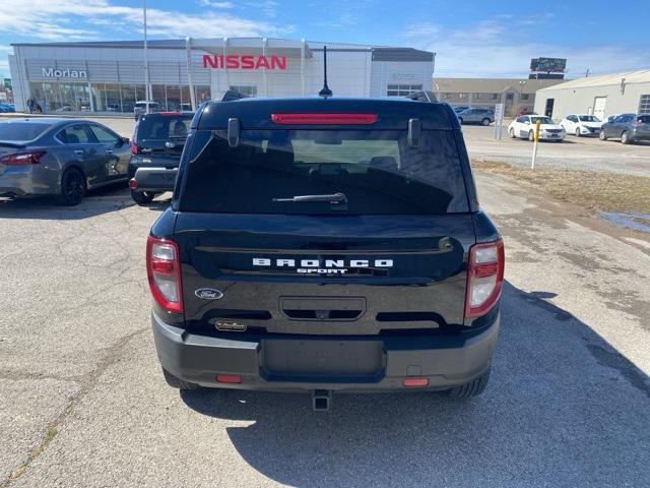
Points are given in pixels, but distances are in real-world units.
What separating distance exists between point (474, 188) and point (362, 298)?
2.81ft

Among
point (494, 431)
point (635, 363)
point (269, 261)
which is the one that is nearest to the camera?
point (269, 261)

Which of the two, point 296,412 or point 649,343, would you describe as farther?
point 649,343

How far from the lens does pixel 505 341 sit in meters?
3.97

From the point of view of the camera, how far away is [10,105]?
59.1 meters

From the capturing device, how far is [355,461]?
8.51 feet

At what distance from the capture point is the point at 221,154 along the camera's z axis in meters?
2.48

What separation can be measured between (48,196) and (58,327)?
5.64 metres

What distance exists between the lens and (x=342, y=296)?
7.73ft

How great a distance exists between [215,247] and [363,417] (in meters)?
1.47

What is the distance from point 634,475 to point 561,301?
263 cm

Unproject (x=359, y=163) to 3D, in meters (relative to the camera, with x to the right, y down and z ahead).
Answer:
(0.18, -0.43, 2.50)

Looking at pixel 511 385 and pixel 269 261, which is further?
pixel 511 385

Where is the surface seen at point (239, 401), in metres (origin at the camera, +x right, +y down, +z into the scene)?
(-0.57, 1.05, 3.11)

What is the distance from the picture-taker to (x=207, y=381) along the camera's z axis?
2.48 m

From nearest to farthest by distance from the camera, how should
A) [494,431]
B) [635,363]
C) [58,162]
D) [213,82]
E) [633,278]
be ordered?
[494,431]
[635,363]
[633,278]
[58,162]
[213,82]

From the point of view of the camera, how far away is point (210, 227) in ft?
7.75

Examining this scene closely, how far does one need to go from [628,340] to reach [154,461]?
391cm

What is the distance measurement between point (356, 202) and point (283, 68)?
38766mm

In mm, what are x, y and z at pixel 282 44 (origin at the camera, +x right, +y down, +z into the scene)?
(-3097, -14666, 34156)

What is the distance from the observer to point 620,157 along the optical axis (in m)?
21.4

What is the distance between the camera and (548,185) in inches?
500

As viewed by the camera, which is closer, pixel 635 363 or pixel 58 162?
pixel 635 363
